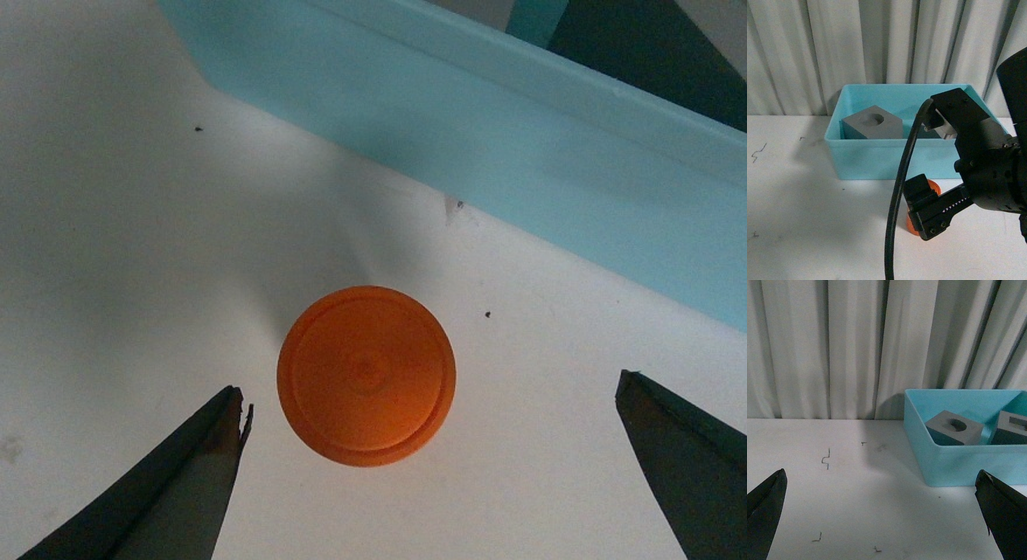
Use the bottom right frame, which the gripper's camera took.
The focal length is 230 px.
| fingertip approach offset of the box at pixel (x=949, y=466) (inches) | 9.3 |
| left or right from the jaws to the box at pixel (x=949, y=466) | right |
